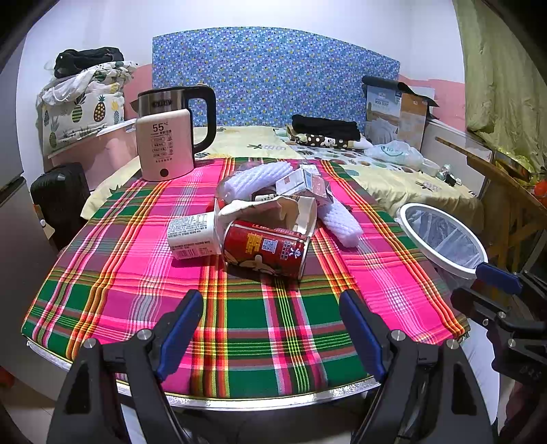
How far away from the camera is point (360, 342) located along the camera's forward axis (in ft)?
0.264

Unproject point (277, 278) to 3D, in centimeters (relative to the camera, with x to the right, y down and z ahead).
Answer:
(0.8, 4.7, 22.7)

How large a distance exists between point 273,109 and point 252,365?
5.112ft

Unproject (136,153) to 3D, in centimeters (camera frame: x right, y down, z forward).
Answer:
(-75.9, -46.4, 95.6)

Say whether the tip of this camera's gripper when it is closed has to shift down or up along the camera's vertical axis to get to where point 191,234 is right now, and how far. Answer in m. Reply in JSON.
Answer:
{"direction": "up", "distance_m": 0.036}

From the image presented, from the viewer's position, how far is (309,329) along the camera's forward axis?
177 mm

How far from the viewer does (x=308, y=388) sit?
0.130m

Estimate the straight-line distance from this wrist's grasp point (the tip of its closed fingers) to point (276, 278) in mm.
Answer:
99

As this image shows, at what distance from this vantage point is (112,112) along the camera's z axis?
0.688 metres

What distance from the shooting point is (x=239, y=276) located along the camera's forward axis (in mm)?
227

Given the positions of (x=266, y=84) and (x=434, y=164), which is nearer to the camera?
(x=434, y=164)

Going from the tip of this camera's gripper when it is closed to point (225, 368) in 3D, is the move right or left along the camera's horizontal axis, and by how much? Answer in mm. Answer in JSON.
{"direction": "left", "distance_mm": 36}

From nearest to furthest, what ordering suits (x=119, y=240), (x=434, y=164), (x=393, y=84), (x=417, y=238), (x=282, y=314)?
(x=282, y=314) → (x=119, y=240) → (x=417, y=238) → (x=393, y=84) → (x=434, y=164)

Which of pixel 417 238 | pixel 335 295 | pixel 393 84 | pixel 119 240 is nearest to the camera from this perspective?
pixel 335 295

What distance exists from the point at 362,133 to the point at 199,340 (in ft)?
5.900

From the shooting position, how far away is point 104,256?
0.739ft

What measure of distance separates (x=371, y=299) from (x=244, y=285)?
0.461 ft

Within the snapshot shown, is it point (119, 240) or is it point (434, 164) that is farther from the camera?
point (434, 164)

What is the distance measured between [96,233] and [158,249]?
0.460 ft

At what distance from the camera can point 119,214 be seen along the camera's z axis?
12.05 inches

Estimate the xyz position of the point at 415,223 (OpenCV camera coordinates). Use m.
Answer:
(0.359, -0.029, 0.429)

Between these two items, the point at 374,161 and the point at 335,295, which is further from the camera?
the point at 374,161

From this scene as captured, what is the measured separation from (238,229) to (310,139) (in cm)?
108.7

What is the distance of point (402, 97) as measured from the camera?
2.991 ft

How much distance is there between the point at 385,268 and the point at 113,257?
36.6 centimetres

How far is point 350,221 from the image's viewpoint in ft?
0.892

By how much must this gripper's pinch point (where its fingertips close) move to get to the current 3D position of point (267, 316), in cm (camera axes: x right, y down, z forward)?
(-0.2, 4.1, 5.7)
